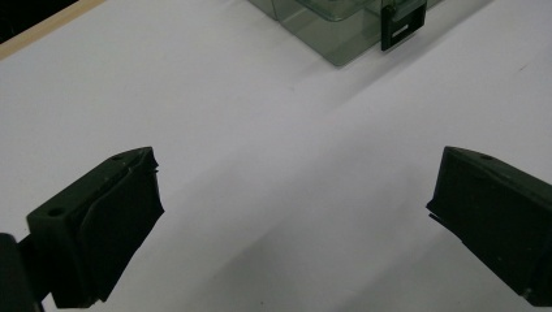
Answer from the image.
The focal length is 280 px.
From where the camera is, is the point at (382, 85) the more distant one compared to the point at (57, 91)?

No.

quick check: the point at (254, 237) or the point at (507, 268) closer to cam?

The point at (507, 268).

Based on this photo, what's the distance between the point at (507, 268) and the point at (254, 237)? Roughly is fine.

About 87 mm.

Which is closer to where the photo was taken from, the point at (425, 168) or the point at (210, 131)?

The point at (425, 168).

what's the real distance the point at (64, 61) to the point at (210, 131)
Roughly is fine.

About 172 mm.

Give the 3D distance separating the point at (57, 91) and the point at (425, 168). Roughly is fine.

About 256 mm.

Depth of the point at (64, 61) from the viewer? Roughly is fine.

About 235 mm.

